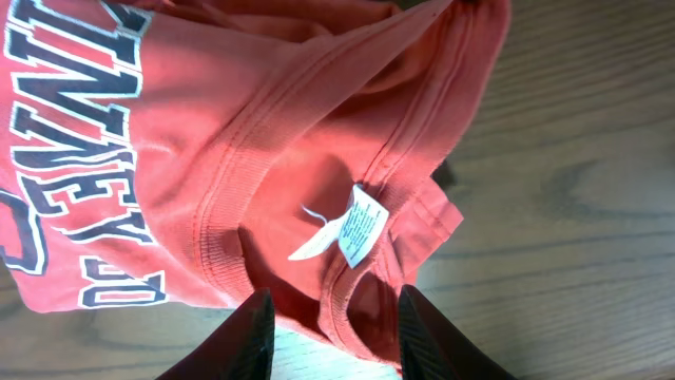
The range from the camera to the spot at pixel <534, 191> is 21.4 centimetres.
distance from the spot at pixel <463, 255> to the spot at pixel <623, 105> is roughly 12.9 centimetres
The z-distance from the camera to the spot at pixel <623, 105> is 20.0 centimetres.
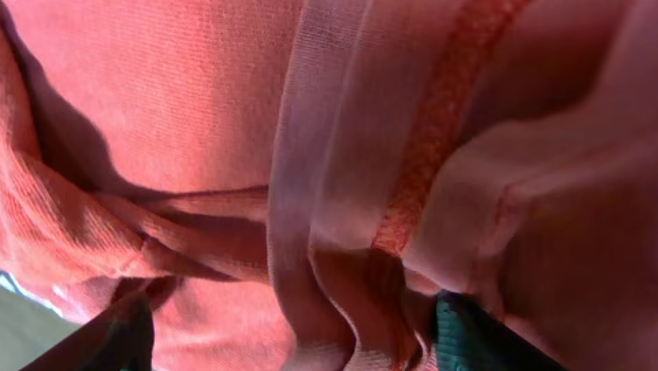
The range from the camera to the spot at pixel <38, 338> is 19.0 centimetres.
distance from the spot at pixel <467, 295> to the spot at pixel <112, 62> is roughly 9.7 centimetres
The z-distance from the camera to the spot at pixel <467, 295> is 9.4 centimetres.
